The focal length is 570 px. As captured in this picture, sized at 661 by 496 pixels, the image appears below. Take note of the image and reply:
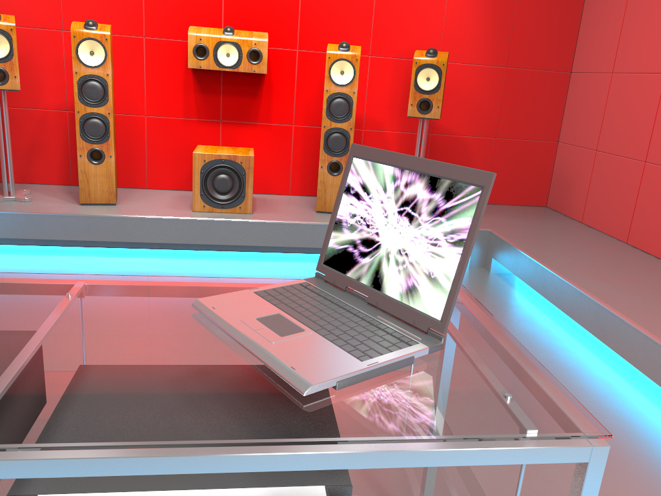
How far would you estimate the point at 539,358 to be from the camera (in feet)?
8.10

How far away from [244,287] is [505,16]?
3606mm

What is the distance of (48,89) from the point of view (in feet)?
12.2

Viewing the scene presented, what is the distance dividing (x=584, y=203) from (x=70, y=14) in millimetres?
3611

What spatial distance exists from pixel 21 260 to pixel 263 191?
162cm

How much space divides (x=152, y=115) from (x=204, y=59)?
573 millimetres

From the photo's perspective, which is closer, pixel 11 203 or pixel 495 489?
pixel 495 489

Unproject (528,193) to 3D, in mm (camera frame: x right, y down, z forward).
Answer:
(1520, -419, 4398)

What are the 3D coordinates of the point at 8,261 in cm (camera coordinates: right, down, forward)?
(-176, 8, 313)

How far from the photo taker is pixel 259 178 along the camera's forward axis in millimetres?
4087

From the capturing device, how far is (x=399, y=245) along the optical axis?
39.0 inches

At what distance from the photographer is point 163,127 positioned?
12.8ft

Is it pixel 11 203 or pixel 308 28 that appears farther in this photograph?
pixel 308 28

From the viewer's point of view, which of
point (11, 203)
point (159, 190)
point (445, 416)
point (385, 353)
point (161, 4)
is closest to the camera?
point (445, 416)

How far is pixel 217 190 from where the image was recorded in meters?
3.47

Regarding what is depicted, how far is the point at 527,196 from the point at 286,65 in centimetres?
207

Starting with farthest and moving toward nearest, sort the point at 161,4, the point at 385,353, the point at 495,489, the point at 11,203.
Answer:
the point at 161,4 → the point at 11,203 → the point at 495,489 → the point at 385,353

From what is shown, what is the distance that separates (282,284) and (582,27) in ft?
12.6

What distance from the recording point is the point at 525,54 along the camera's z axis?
408cm

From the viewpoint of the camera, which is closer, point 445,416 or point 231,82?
point 445,416

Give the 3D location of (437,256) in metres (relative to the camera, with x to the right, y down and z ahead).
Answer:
(0.17, 0.01, 0.93)

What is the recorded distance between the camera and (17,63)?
3.20 meters

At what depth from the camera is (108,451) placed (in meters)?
0.64
